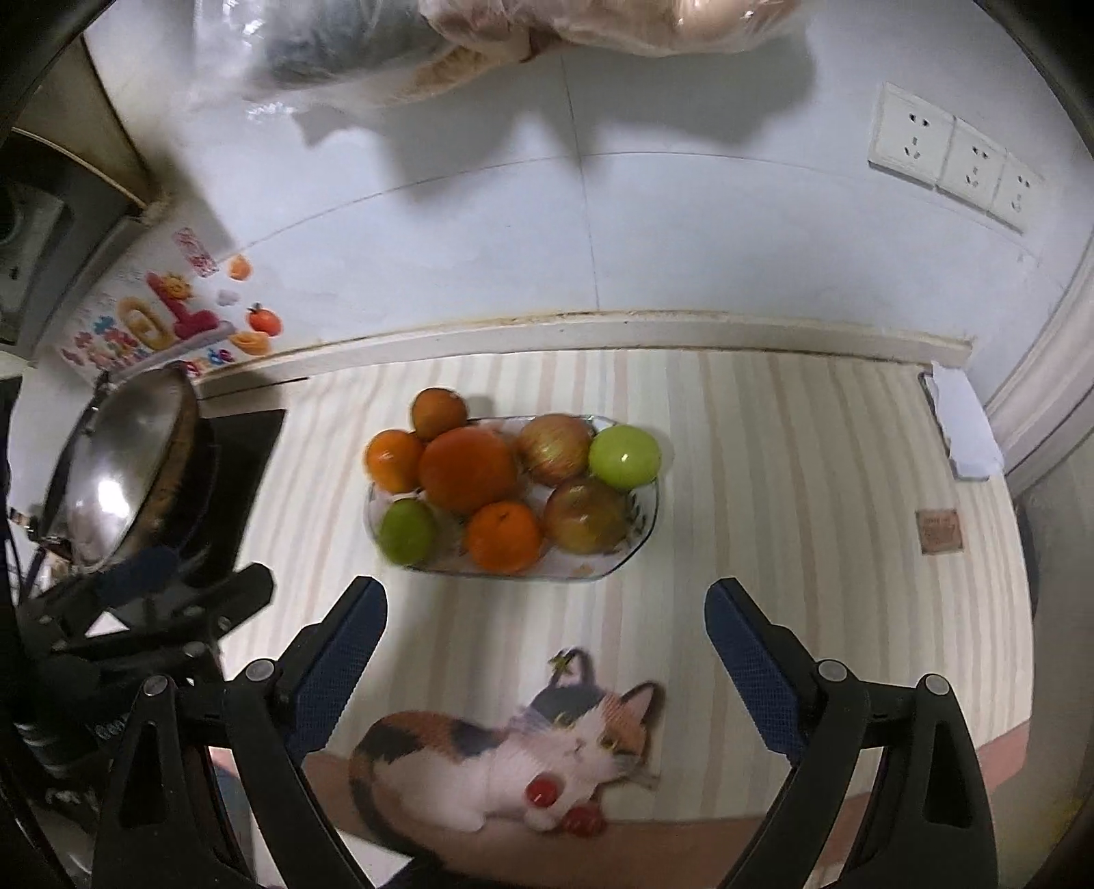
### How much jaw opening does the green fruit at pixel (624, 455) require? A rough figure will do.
59 mm

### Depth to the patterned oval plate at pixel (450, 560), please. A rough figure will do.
365 mm

